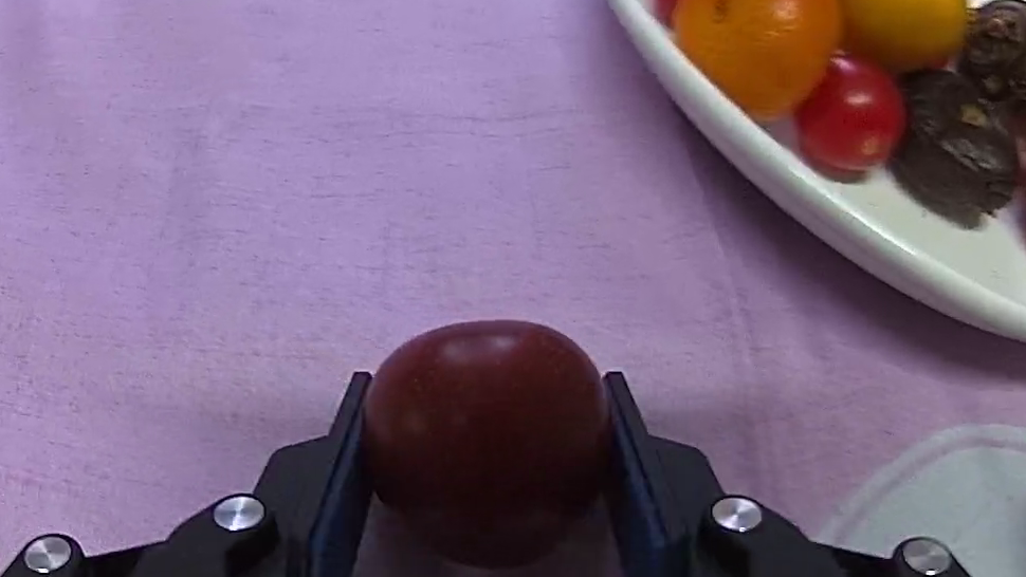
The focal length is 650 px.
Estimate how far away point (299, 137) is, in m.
0.17
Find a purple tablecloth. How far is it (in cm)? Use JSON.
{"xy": [230, 118], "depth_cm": 17.2}
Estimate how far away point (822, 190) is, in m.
0.11
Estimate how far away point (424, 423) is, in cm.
9.1
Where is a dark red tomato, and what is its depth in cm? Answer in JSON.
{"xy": [489, 435], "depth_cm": 9.1}
